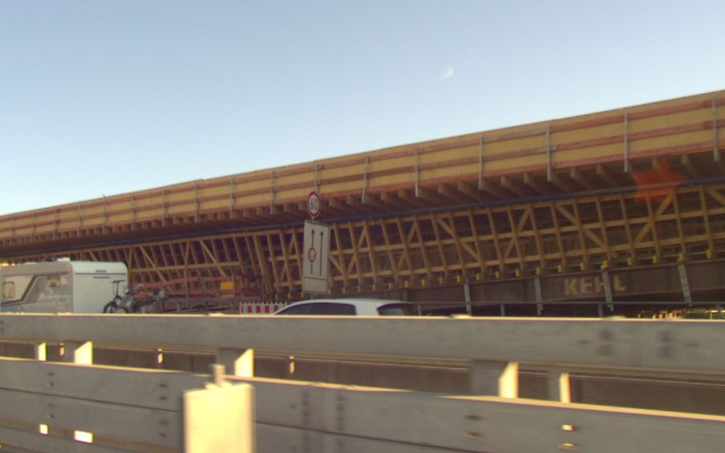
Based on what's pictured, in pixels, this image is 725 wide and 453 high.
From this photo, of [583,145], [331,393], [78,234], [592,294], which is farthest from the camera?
[78,234]

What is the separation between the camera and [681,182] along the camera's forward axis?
1908cm

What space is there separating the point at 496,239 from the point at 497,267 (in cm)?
91

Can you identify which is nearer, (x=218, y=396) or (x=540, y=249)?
(x=218, y=396)

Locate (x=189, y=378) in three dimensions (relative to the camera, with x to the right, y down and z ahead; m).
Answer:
(-2.61, 2.22, 10.49)

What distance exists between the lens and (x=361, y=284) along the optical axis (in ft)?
80.7

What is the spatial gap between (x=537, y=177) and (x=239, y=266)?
1347 cm

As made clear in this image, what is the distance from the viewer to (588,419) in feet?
24.5

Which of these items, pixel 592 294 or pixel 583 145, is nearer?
pixel 583 145

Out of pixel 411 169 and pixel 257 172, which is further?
pixel 257 172

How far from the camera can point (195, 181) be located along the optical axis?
26007 millimetres

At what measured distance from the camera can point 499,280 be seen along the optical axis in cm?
2264

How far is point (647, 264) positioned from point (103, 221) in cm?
1991

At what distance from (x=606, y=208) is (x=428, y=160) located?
5.97 meters

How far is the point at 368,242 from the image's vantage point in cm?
2419

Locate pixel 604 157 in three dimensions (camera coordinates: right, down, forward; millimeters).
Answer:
(5704, -1552, 18522)

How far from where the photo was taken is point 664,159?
18.6 m

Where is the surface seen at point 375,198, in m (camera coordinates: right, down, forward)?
(0.33, -0.82, 22.45)

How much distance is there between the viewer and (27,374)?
11.8 m

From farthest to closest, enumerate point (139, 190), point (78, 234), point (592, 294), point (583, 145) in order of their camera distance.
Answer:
point (78, 234)
point (139, 190)
point (592, 294)
point (583, 145)

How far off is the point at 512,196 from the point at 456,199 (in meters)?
2.31

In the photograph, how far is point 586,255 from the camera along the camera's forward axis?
2119 centimetres

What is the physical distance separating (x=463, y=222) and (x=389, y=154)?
504 centimetres
